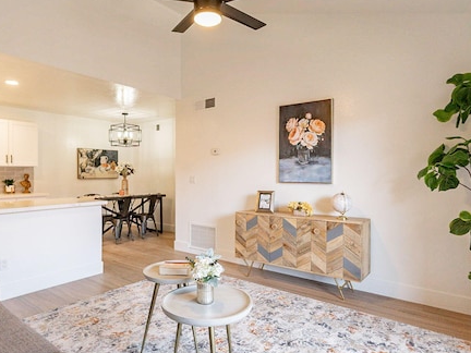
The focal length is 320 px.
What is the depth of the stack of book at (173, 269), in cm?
218.6
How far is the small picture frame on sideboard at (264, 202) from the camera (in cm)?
397.9
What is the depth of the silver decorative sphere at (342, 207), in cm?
341.2
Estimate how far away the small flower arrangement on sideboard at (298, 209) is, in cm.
367.4
